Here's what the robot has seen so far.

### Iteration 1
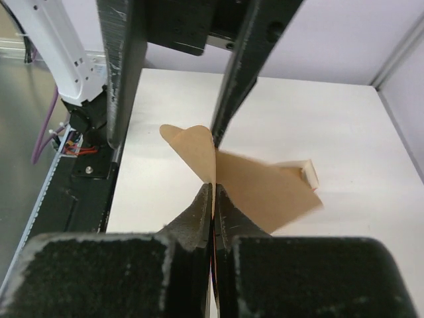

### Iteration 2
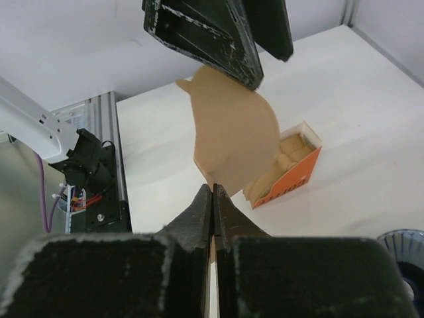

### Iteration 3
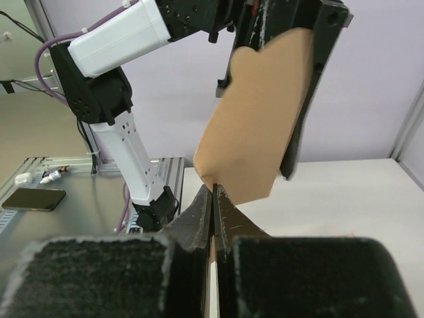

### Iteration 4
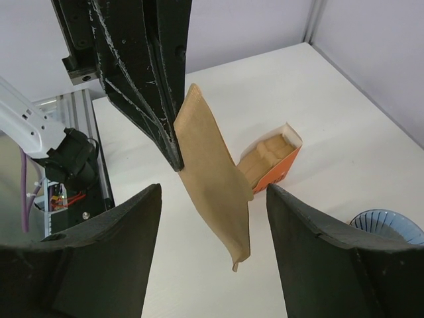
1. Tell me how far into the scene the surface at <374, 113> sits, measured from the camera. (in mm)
675 mm
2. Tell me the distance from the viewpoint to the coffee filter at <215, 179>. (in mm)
146 mm
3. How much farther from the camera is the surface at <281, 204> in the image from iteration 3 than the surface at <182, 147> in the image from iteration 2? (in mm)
124 mm
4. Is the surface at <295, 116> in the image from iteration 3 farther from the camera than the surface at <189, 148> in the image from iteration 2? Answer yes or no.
no
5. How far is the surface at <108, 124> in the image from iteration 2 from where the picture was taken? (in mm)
680 mm
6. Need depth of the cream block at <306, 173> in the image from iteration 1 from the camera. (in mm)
448 mm
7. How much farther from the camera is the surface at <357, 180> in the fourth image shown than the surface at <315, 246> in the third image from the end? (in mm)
530 mm
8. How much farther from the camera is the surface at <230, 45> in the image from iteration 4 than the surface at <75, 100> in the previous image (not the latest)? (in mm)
397 mm
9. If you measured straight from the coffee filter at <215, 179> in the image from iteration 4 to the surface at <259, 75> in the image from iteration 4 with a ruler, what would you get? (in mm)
686 mm
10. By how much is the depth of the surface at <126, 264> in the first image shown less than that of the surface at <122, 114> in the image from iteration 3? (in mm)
418 mm
